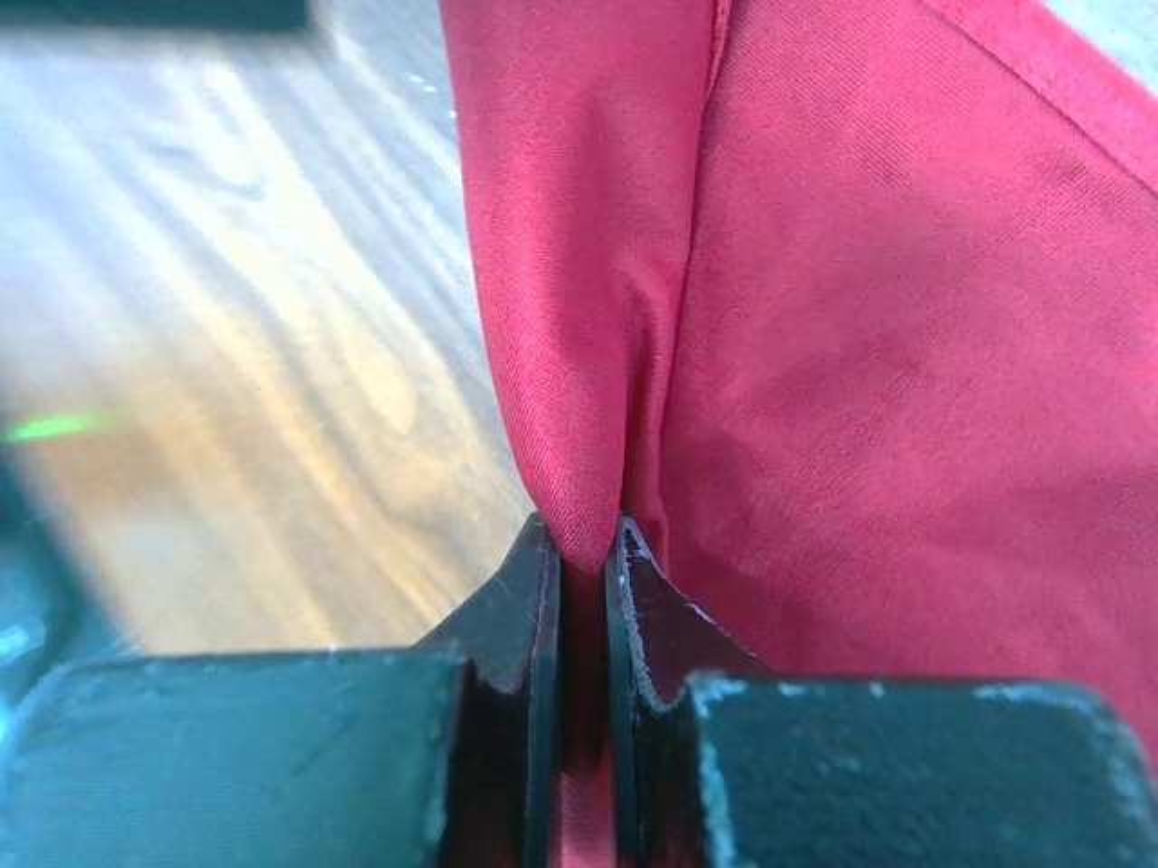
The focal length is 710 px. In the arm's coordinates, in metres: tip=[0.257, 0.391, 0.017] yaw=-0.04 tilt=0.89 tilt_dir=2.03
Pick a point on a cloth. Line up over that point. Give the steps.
Cloth: at (818, 254)
Where the gripper would land: (606, 523)
Error right in the image ≈ 0.045 m
Error up in the image ≈ 0.054 m
Image right, in the arm's axes = (cos(yaw), sin(yaw)) = (cos(-0.04), sin(-0.04)) = (0.999, -0.040)
Image up, in the arm's axes = (-sin(yaw), cos(yaw)) = (0.040, 0.999)
Move = error right · image right + error up · image up = 0.045 · (0.999, -0.040) + 0.054 · (0.040, 0.999) = (0.047, 0.052) m
Target = tip + move = (0.257, 0.391) + (0.047, 0.052) = (0.304, 0.443) m
Distance to move = √(0.047² + 0.052²) = 0.070 m
Lined up already (within 0.02 m)? 0.070 ≥ 0.02, so no
